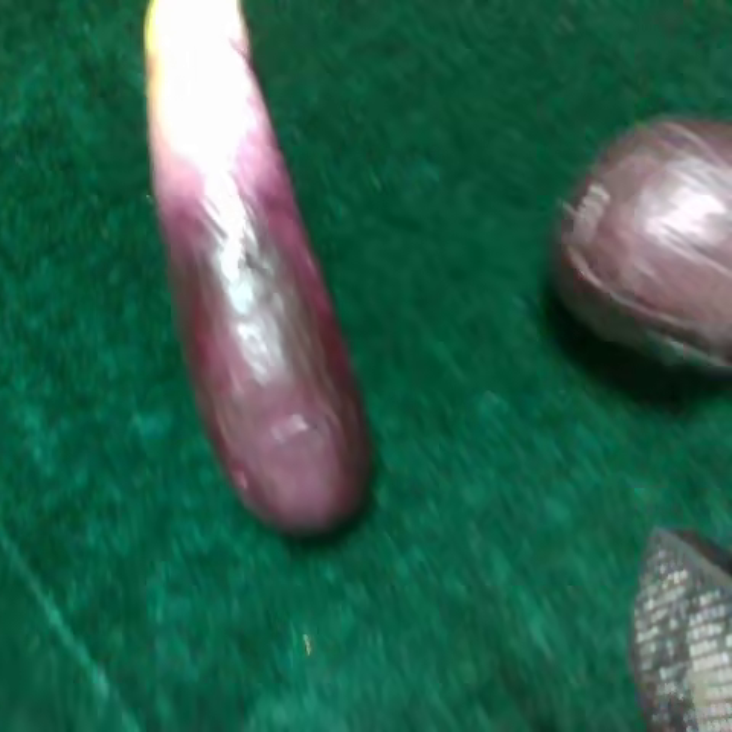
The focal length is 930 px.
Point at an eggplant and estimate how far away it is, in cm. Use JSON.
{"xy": [276, 389], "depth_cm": 22.8}
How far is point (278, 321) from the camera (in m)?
0.226
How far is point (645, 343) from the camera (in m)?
0.216
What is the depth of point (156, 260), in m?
0.272
